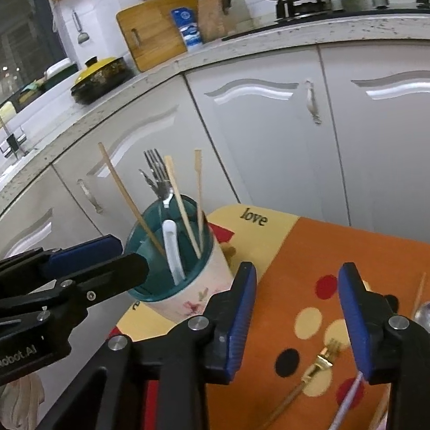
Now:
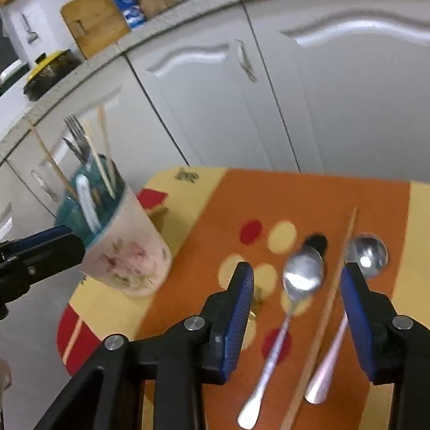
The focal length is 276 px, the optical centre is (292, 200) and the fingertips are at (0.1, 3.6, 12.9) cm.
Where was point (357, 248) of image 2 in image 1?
[429, 314]
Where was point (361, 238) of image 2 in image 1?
out of view
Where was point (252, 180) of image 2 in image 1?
[324, 233]
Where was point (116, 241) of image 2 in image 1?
[203, 290]
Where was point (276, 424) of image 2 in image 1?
out of view
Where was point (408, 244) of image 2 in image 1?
out of view
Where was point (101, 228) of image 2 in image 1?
[184, 275]
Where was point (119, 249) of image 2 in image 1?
[203, 297]
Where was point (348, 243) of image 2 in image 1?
[419, 307]
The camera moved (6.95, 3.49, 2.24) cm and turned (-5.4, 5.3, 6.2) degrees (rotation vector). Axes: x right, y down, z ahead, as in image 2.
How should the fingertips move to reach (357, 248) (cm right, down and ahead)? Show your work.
Same point in image 1: (429, 314)
Lens distortion: too large to triangulate
Depth by eye: about 24.5 cm
Right of the camera: about 6.0 cm
Down from the camera: about 4.4 cm
From the fingertips = (right, down, depth) - fingertips = (6.0, 4.4, 24.5) - (0.1, 3.6, 12.9) = (5.9, 0.8, 11.6) cm
Between the fingers? no
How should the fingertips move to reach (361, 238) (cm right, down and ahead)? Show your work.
Same point in image 1: out of view, so can't triangulate
Depth by eye: about 25.0 cm
Right of the camera: about 6.4 cm
Down from the camera: about 3.5 cm
From the fingertips = (right, down, depth) - fingertips = (6.4, 3.5, 25.0) - (0.1, 3.6, 12.9) = (6.3, -0.1, 12.1) cm
Between the fingers? no
